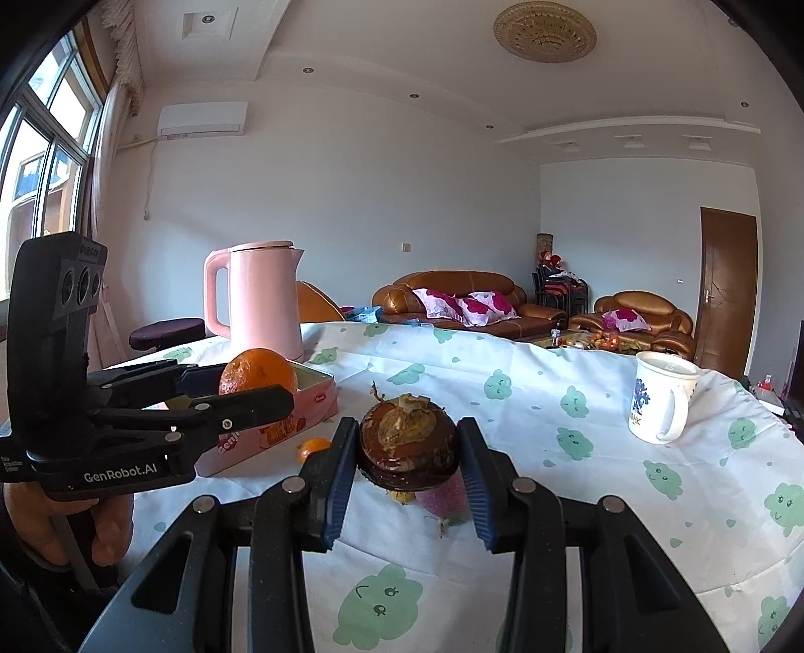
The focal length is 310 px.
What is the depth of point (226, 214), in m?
2.08
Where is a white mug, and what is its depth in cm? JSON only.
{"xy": [666, 379], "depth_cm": 25.6}
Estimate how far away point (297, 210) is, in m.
2.42
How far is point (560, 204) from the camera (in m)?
3.96
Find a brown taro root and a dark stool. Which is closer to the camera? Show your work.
Brown taro root: at (408, 445), depth ≈ 10.1 cm
Dark stool: at (166, 334), depth ≈ 156.4 cm
Depths: 10.1 < 156.4
Closer: brown taro root
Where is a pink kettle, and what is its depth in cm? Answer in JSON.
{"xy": [264, 300], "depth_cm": 47.9}
